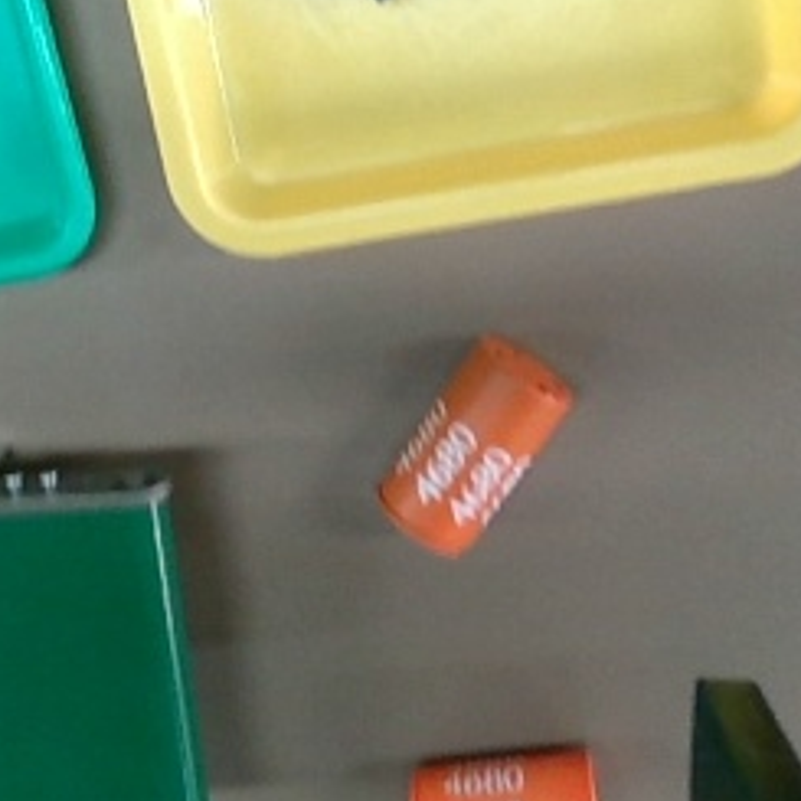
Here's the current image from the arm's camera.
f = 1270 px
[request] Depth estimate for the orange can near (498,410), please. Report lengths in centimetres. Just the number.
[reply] 49.9
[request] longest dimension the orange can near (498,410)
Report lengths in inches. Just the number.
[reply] 3.4
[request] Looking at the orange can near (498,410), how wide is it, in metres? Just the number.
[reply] 0.044
